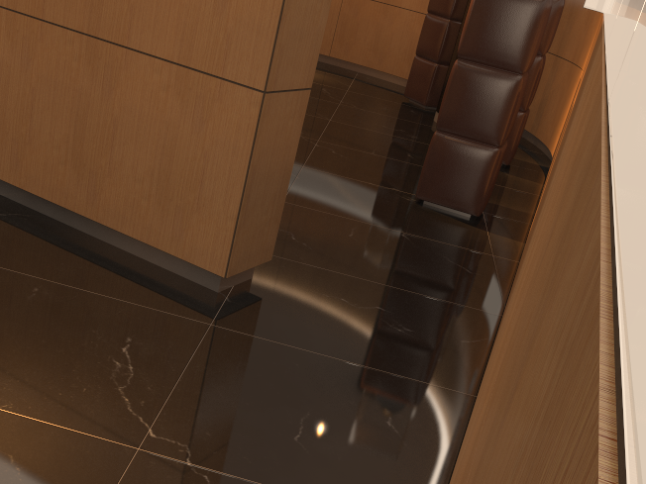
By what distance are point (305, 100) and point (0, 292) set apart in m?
1.54

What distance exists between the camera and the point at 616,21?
1994 mm

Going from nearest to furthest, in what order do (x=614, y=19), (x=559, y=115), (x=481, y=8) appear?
(x=614, y=19) < (x=481, y=8) < (x=559, y=115)

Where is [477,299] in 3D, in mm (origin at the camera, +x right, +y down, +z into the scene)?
(802, 302, 4656)

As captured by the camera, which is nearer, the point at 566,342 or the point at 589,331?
the point at 589,331

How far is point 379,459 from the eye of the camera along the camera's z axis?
116 inches

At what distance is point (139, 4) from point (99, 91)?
1.46ft

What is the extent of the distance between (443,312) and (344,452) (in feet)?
5.16

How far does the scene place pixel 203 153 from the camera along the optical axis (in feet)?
12.3

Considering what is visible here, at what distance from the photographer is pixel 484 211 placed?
21.1ft

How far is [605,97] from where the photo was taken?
1.13 meters

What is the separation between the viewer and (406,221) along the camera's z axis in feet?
18.8

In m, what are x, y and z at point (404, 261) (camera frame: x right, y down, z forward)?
(0.45, 0.11, 4.96)

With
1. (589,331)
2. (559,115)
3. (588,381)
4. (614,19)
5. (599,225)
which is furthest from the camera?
(559,115)

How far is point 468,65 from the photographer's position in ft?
19.3

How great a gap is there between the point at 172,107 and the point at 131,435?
160cm

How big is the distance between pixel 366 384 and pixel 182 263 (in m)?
1.08

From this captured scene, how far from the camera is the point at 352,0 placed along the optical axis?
11724mm

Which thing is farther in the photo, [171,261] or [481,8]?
[481,8]

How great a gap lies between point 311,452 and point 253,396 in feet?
1.18

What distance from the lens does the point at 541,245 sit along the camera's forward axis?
5.14 ft

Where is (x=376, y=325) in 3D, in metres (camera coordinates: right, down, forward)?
(0.24, 0.38, 4.01)
